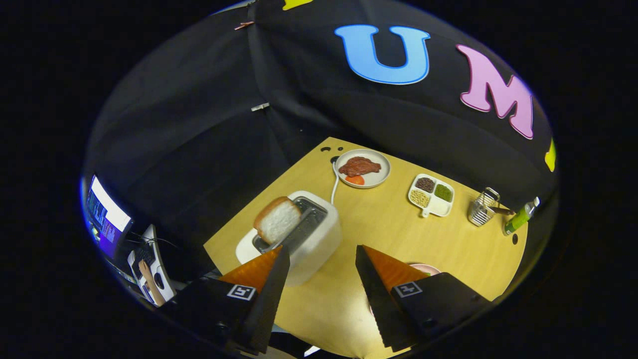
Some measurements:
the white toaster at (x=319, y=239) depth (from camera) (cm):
26.7
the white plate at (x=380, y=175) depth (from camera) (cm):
55.4
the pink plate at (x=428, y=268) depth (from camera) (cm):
28.6
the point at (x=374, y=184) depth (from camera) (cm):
51.2
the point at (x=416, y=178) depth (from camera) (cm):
50.9
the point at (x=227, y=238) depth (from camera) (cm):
45.5
